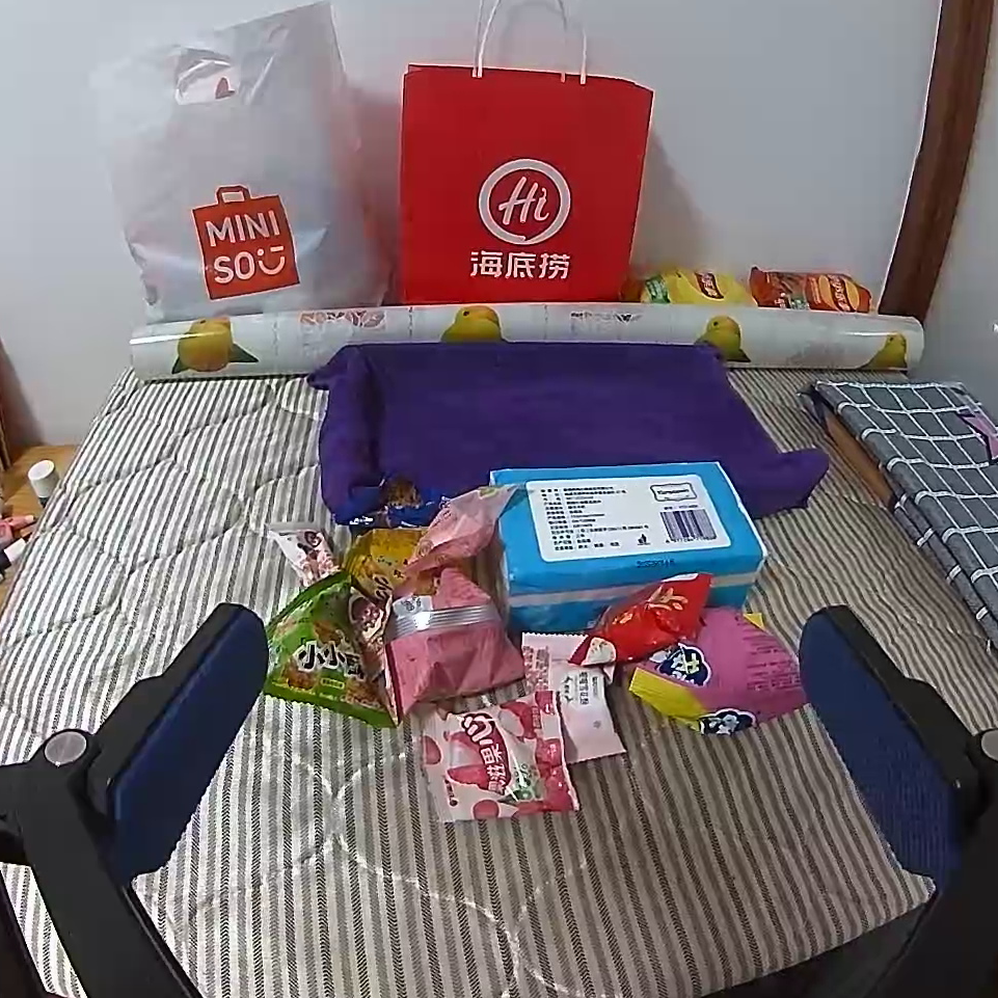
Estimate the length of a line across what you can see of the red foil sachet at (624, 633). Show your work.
Physical size ≈ 8.1 cm
Edge pixels: (570, 661), (709, 592)
Apparent size = √((709 − 570)² + (661 − 592)²) = 155 px
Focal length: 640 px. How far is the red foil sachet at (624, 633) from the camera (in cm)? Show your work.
Distance from the camera = focal length × physical size / apparent size = 640 × 8.1 / 155 = 33.4 cm
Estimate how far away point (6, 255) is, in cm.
56.6
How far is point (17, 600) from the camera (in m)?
0.316
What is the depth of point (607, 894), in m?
0.238
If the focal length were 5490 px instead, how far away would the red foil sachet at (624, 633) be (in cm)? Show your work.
Distance from the camera = focal length × physical size / apparent size = 5490 × 8.1 / 155 = 286.9 cm
